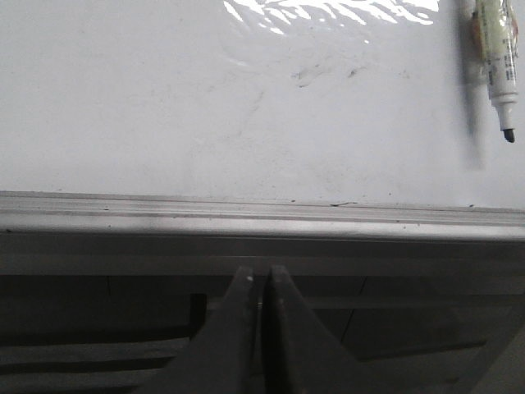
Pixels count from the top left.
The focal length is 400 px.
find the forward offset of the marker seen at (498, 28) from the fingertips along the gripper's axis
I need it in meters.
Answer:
0.164 m along the approach axis.
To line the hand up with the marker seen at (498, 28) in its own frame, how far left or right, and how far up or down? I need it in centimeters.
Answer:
Move 14.5 cm right and 7.2 cm up.
